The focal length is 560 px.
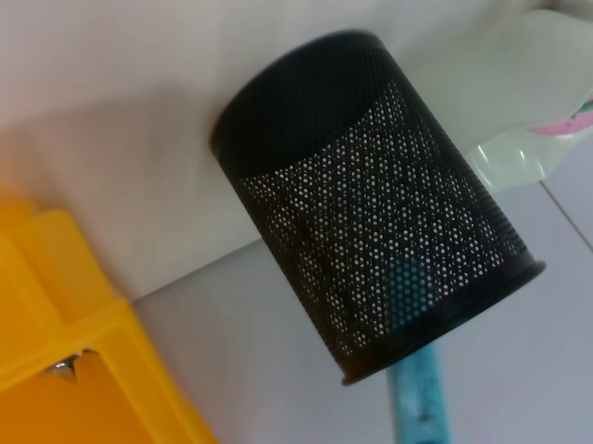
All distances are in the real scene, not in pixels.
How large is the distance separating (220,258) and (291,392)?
0.328 ft

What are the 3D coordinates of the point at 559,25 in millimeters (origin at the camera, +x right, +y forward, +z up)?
(113, 250, 88)

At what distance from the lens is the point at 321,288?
18.2 cm

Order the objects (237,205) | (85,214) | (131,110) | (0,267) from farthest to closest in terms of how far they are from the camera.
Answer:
1. (237,205)
2. (85,214)
3. (131,110)
4. (0,267)

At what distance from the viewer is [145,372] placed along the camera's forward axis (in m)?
0.133

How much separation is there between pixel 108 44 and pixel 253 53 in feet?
0.166

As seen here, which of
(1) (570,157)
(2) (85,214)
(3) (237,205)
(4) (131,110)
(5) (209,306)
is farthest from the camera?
(1) (570,157)

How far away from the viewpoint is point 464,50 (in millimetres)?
263

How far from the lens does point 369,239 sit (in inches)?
6.89

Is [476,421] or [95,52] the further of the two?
[476,421]

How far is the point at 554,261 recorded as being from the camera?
1.435 feet

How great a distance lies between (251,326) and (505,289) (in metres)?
0.225

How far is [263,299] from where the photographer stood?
37.7 centimetres

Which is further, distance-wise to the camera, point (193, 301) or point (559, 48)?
point (193, 301)

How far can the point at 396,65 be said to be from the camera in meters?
0.214

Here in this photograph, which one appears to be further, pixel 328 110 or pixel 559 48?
pixel 559 48

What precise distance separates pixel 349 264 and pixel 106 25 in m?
0.095

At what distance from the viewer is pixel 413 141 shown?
0.617 ft

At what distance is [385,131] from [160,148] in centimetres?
7.9

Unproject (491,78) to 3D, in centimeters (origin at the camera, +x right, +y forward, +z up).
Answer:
(8.1, 24.4, 6.3)

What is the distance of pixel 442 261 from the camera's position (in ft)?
0.566

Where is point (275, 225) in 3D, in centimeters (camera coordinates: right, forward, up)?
(-0.9, 19.1, -0.1)

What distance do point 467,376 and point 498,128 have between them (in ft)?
0.724
